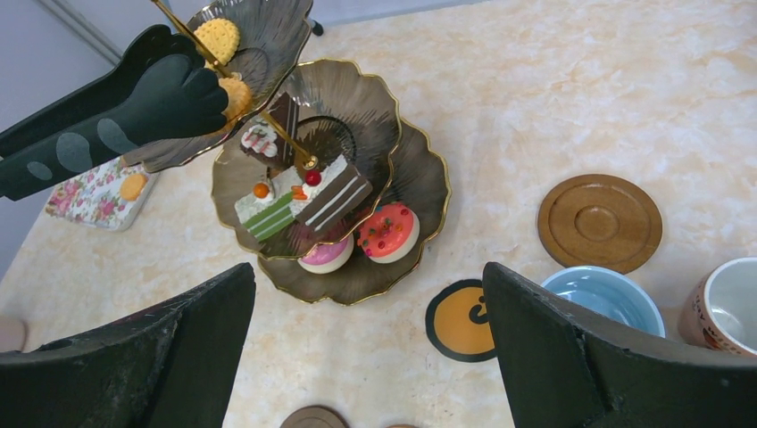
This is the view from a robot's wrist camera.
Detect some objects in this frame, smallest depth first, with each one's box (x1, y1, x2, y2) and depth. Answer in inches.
1. black tongs: [0, 25, 229, 201], 7.7 in
2. round yellow cookie: [195, 18, 240, 65], 11.7 in
3. layered cake slice: [290, 155, 372, 234], 12.4 in
4. white patterned mug: [678, 257, 757, 357], 12.4 in
5. blue bowl: [542, 266, 665, 338], 12.5 in
6. layered cake slice: [235, 168, 302, 242], 13.1 in
7. layered cake slice: [240, 93, 299, 171], 14.1 in
8. brown wooden coaster: [537, 175, 662, 274], 15.1 in
9. orange black round coaster: [425, 279, 496, 363], 15.4 in
10. pink round cake: [358, 202, 420, 264], 15.9 in
11. pink round cake: [297, 235, 354, 274], 16.6 in
12. round yellow cookie: [120, 173, 148, 202], 24.7 in
13. floral tray: [44, 158, 158, 231], 26.0 in

